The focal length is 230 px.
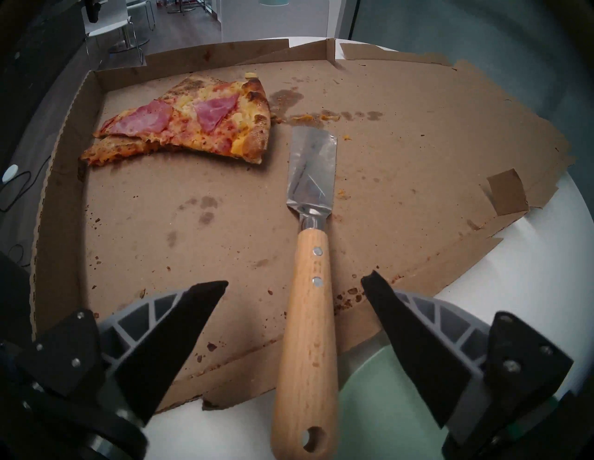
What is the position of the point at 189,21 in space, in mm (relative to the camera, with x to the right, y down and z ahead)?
(-1620, -3161, 2891)

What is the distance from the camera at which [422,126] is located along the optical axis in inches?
12.30

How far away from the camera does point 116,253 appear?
0.160 meters

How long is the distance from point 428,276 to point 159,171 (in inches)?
10.13

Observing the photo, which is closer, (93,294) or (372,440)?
(372,440)

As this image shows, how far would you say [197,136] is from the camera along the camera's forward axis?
0.692 ft

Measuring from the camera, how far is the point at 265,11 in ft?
2.435

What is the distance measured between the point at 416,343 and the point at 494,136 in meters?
0.459

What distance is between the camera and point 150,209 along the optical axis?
18.5 centimetres

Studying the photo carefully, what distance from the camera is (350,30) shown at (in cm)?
97.6

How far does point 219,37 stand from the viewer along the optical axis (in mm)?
2474

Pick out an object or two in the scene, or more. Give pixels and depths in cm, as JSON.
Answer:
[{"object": "spatula", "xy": [309, 321], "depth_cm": 9.7}]

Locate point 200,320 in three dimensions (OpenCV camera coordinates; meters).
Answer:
(-0.038, 0.039, 0.089)

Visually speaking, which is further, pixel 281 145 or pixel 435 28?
pixel 435 28

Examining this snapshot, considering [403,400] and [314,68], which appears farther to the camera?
[314,68]

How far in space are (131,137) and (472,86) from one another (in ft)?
2.377

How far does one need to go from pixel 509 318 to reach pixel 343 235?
0.460 ft

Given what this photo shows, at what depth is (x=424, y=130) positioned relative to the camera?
306 millimetres
